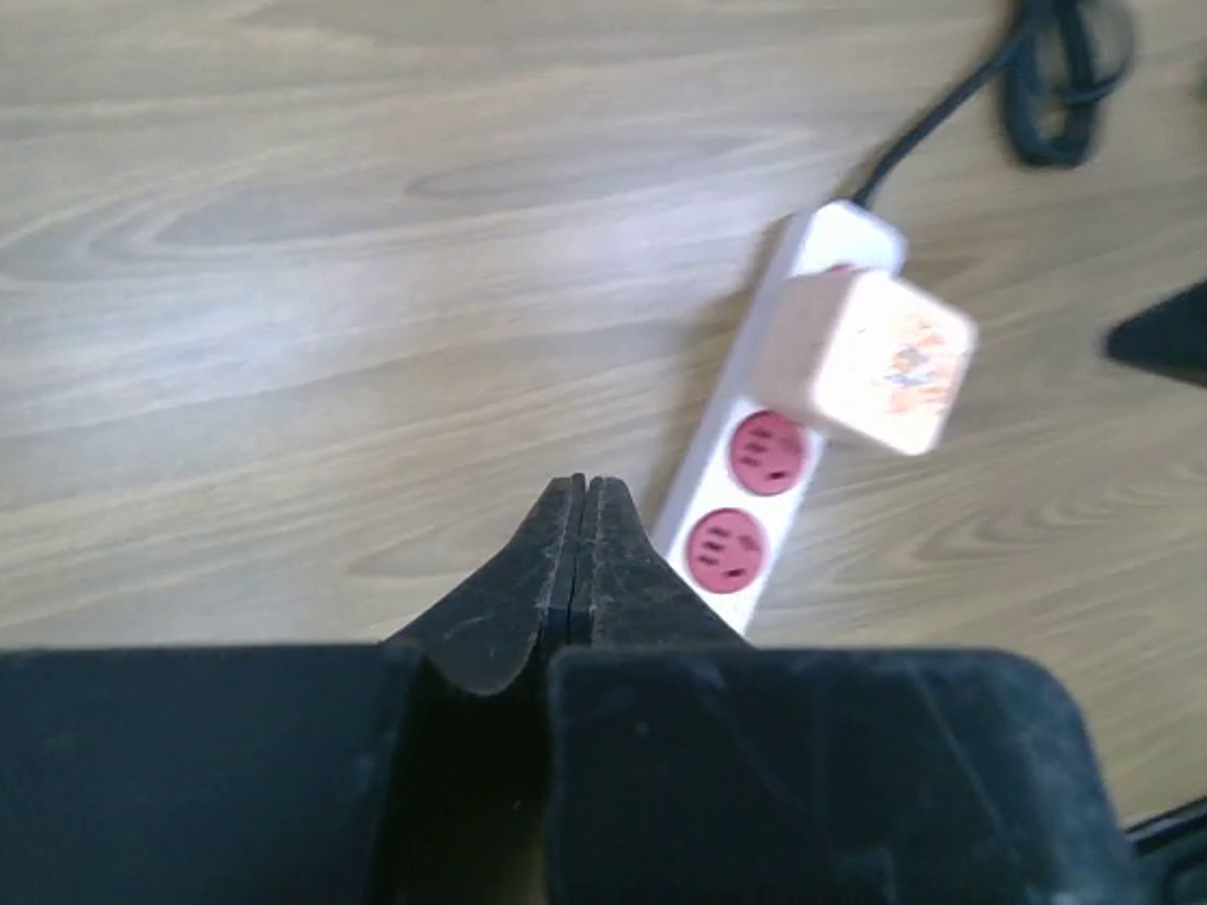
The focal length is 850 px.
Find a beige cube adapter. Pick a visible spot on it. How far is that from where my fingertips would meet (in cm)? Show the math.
Where the fingertips would meet: at (588, 491), depth ≈ 14.9 cm
Beige cube adapter: at (862, 355), depth ≈ 29.9 cm
Ahead = object depth - fingertip depth = 29.9 - 14.9 = 15.0 cm
Right of the fingertips ≈ 9.1 cm
Down from the fingertips ≈ -3.2 cm
Total distance = √(ahead² + right² + down²) = √(15.0² + 9.1² + (-3.2)²) = 17.8 cm
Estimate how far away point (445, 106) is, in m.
0.344
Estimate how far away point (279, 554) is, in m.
0.337
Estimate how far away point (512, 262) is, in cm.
35.5
